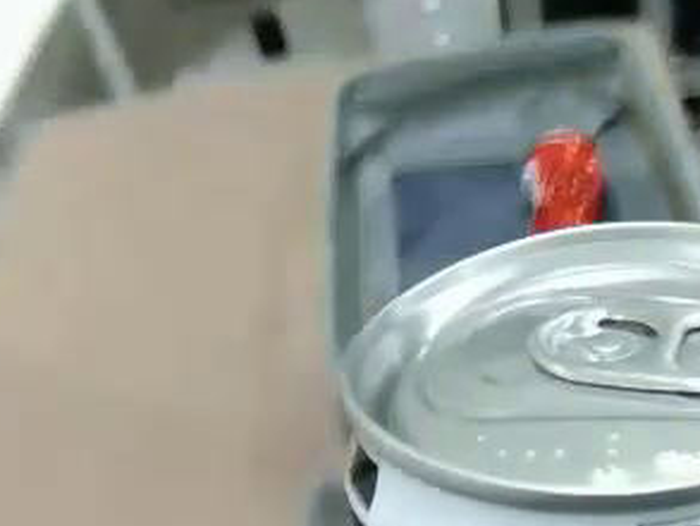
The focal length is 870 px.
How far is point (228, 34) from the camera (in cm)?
239.3
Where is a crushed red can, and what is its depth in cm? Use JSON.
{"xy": [565, 178], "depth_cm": 55.5}
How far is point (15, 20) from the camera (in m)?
0.920
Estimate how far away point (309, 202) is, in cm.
64.2
